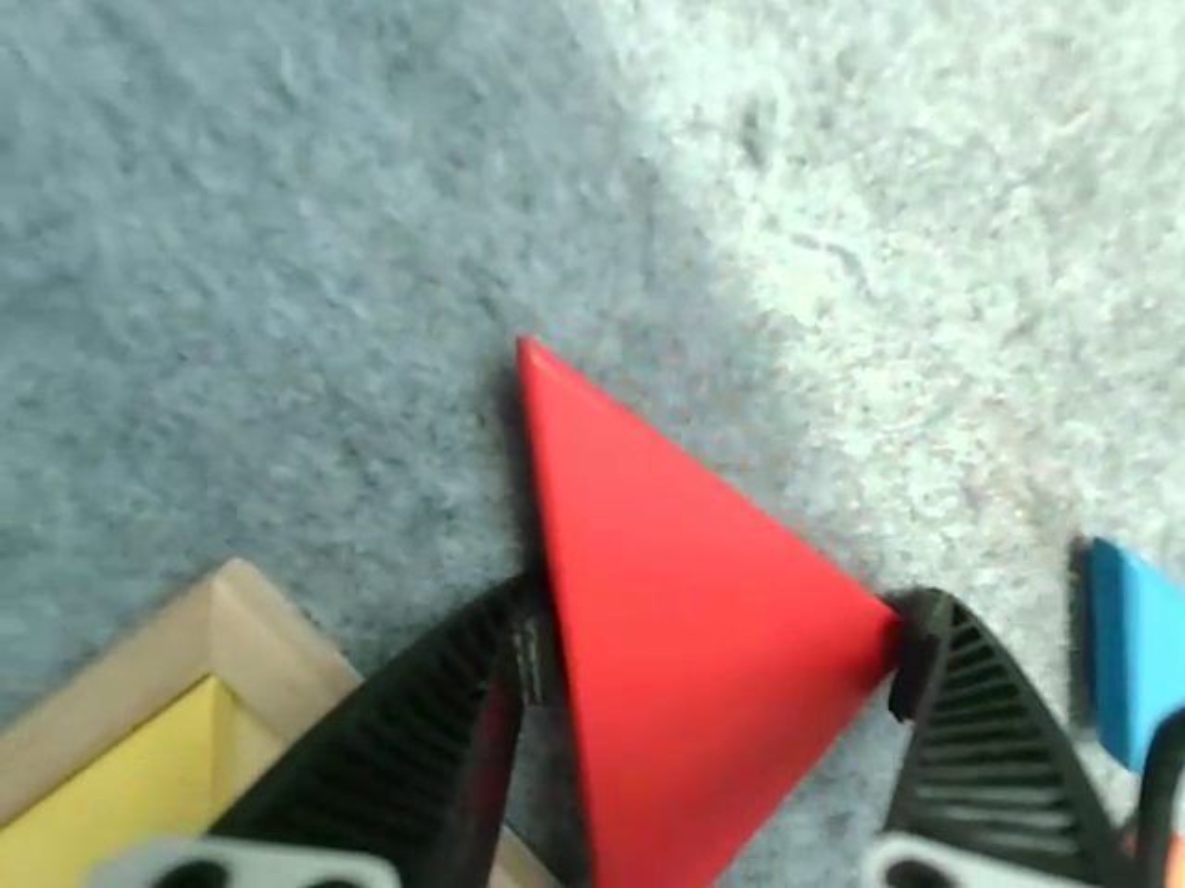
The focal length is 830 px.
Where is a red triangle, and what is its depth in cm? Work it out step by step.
Position in the image: (726, 652)
Endpoints: (560, 621), (846, 579)
Size in pixels = √((846 − 560)² + (621 − 579)²) = 289 px
Real size ≈ 3.8 cm
Distance = focal length × real size / size in pixels = 830 × 3.8 / 289 = 10.9 cm
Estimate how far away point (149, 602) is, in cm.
11.6
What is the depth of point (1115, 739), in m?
0.121
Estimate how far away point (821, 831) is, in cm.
13.4
